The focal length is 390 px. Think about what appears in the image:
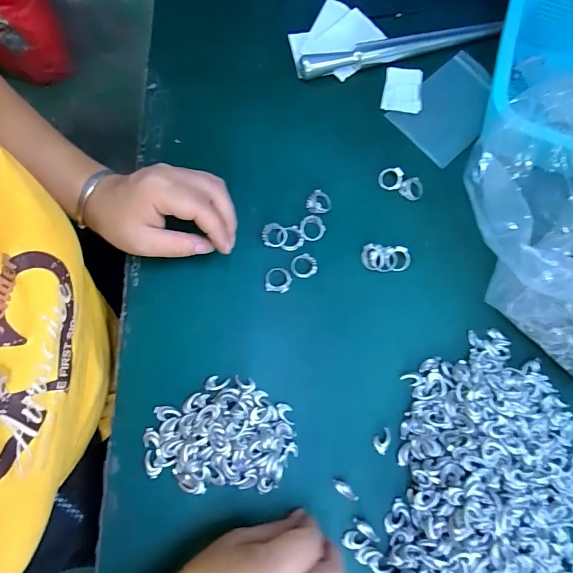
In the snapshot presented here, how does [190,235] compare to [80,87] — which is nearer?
[190,235]

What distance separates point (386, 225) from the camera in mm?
370

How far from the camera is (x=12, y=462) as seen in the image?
0.200 m

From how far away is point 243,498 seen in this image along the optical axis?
0.307 meters

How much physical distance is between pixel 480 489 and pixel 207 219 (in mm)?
286

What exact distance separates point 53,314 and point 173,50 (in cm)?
30.3

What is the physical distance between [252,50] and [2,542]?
1.446 feet

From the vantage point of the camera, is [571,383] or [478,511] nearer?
[478,511]

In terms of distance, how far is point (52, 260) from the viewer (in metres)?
0.218

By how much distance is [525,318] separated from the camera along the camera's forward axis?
1.083ft

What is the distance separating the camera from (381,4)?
42.2cm

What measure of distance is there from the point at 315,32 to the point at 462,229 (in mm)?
247

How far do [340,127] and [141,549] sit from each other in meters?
0.402

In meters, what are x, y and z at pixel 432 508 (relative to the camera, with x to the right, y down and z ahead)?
(0.112, 0.171, 0.309)

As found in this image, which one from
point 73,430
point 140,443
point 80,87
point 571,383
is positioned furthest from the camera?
point 80,87

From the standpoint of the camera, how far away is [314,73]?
1.281ft

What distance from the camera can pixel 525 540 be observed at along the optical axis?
11.77 inches

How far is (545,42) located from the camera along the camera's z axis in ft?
1.278

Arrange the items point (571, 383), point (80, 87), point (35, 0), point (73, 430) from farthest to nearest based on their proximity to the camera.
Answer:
point (80, 87) > point (35, 0) > point (571, 383) > point (73, 430)

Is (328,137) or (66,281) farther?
(328,137)

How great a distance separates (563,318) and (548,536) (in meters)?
0.167

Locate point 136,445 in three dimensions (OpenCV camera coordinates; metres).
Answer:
(-0.118, 0.125, 0.308)

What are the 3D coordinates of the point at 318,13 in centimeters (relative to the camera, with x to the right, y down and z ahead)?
(3.3, -28.4, 40.4)
